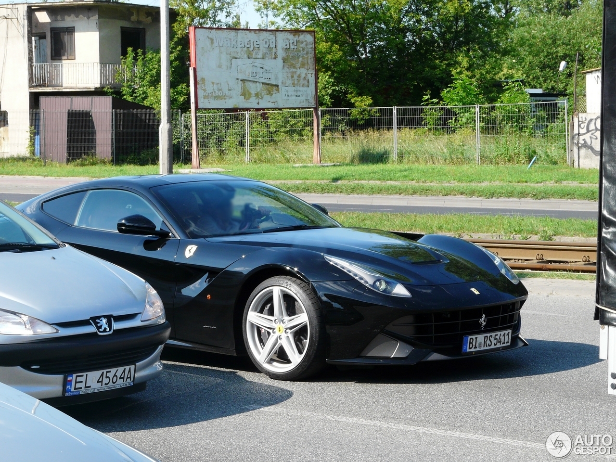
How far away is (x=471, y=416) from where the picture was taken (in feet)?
15.2

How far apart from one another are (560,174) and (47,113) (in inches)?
855

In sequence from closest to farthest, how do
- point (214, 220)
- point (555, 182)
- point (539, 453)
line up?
point (539, 453)
point (214, 220)
point (555, 182)

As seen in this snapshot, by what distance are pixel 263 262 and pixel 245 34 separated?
25.0 metres

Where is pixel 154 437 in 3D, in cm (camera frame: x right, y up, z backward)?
(-82, -110, -431)

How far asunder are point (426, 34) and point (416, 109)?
1531 cm

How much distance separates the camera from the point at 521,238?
13.0 metres

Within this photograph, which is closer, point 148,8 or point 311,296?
point 311,296

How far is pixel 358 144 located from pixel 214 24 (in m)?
21.8

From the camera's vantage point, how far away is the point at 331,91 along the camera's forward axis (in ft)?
132

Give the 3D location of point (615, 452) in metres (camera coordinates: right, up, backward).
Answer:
(1.53, -1.11, -4.03)

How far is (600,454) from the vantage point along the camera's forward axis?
4035mm

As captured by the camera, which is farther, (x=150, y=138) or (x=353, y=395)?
(x=150, y=138)

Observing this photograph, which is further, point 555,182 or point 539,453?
point 555,182

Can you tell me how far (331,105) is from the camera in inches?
1603

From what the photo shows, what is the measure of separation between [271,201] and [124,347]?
245 cm

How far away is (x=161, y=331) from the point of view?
4.74 m

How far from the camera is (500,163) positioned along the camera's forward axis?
27.9 metres

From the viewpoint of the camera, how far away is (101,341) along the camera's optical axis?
4316mm

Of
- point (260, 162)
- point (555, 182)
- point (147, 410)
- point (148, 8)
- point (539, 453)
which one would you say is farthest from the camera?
point (148, 8)

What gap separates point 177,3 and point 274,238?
44.4m

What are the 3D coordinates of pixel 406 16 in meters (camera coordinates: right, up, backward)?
(5.17, 11.20, -42.25)

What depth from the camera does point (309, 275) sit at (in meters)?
5.33
